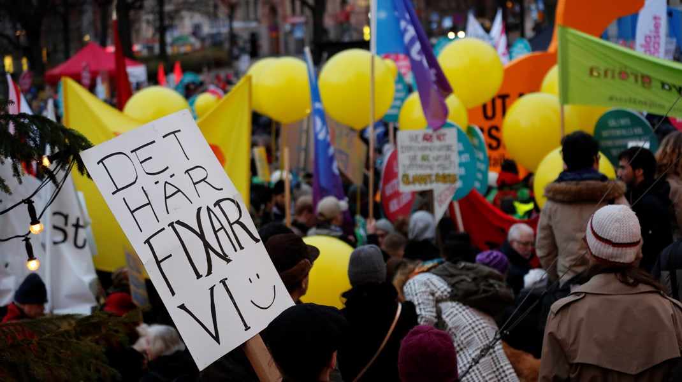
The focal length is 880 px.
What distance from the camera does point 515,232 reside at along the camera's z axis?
6238 millimetres

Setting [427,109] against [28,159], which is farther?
[427,109]

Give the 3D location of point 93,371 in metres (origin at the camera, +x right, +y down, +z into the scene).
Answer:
(-0.86, 0.62, 3.03)

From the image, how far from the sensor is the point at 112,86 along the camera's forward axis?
35562 mm

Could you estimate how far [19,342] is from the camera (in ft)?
9.41

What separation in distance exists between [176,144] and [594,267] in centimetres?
160

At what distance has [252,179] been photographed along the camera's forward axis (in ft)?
39.3

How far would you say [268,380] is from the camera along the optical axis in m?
2.85

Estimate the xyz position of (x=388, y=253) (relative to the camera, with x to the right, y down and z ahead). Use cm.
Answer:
(34, 44, 622)

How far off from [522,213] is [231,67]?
142ft

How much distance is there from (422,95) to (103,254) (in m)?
3.20

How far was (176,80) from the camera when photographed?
2552cm

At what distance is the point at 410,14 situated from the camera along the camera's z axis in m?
8.27

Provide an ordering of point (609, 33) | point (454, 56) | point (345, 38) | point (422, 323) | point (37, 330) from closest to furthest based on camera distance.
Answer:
point (37, 330) < point (422, 323) < point (454, 56) < point (609, 33) < point (345, 38)

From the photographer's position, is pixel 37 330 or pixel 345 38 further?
pixel 345 38

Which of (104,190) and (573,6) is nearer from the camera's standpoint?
(104,190)

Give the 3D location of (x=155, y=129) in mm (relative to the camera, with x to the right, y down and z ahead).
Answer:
(-646, -214, 3047)

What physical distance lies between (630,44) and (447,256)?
31.2 ft

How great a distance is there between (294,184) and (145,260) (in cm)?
804

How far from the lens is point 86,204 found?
7473 millimetres

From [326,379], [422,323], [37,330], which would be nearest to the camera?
[326,379]

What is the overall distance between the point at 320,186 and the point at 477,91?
8.50 ft

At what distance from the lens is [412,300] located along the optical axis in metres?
4.36
